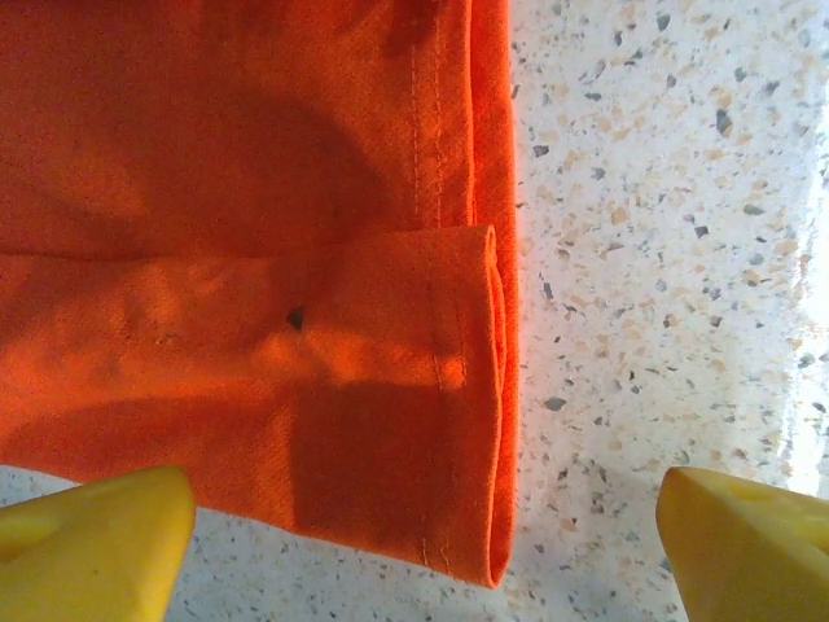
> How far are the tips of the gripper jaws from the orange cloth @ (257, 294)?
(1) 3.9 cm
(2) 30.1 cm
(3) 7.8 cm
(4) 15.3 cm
3
